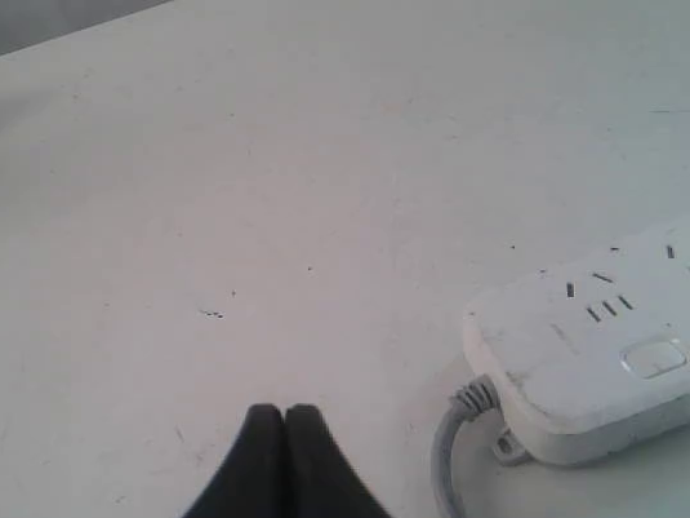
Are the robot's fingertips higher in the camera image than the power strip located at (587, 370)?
Nope
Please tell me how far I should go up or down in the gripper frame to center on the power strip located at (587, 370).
Down: 2.5 cm
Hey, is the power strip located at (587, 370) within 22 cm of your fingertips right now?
Yep
